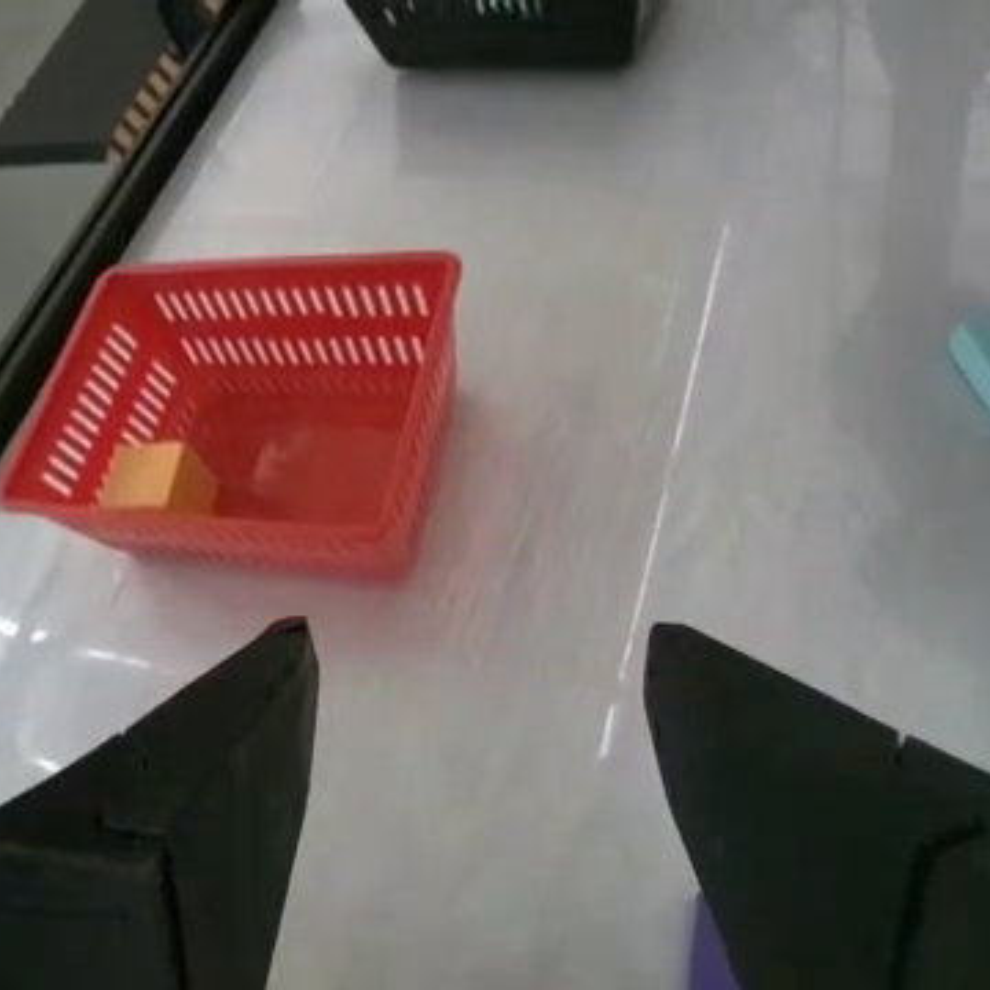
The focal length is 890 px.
**Measured against the orange block seen at [158, 479], does the red basket seen at [342, 290] sit left or right in the frame?**
Right.

**Which way does the red basket seen at [342, 290] have to go in the picture to reach the orange block seen at [158, 479]? Up or down?**
Down.

